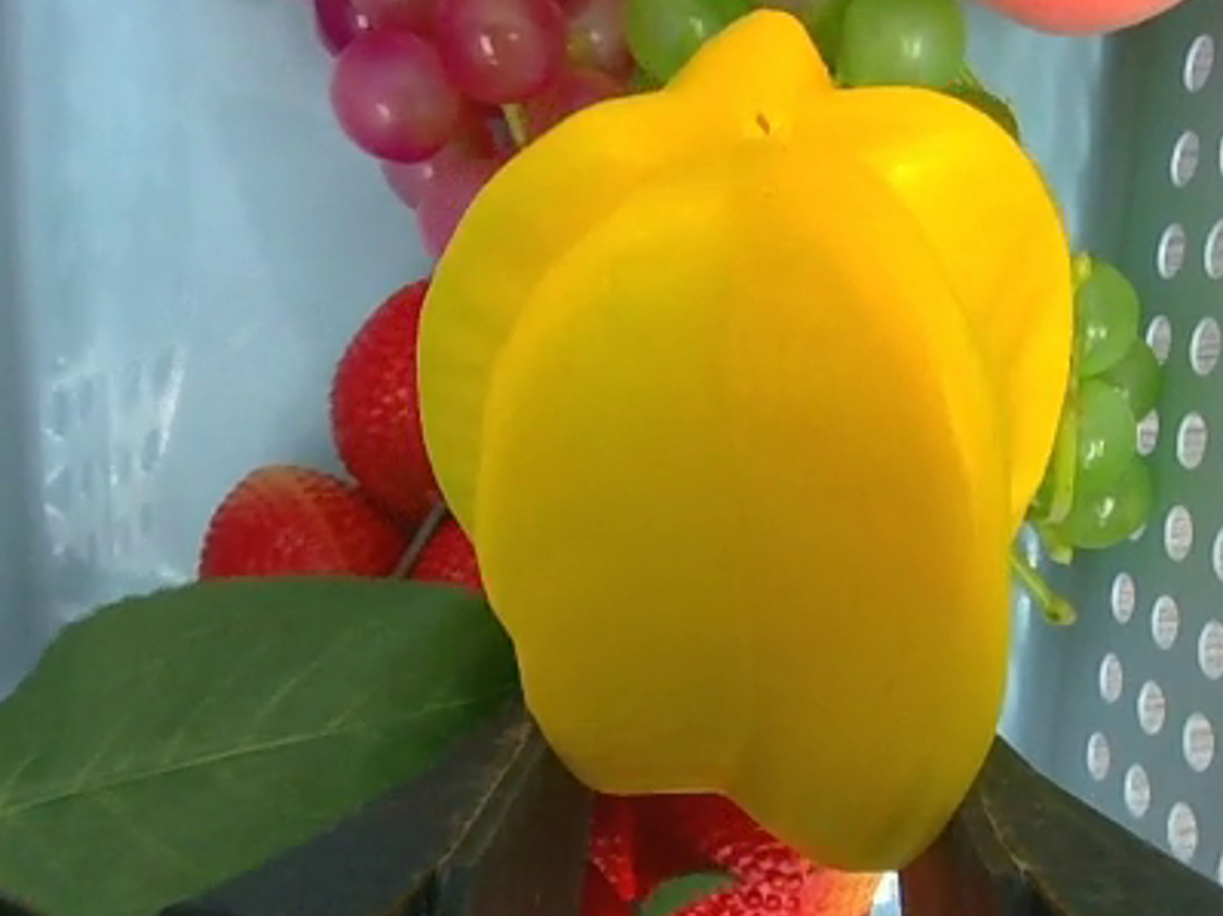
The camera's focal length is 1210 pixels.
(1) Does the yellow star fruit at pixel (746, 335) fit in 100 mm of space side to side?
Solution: yep
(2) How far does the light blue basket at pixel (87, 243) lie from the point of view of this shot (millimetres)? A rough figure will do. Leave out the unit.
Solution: 202
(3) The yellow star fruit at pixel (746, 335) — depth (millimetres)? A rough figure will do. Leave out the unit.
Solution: 86
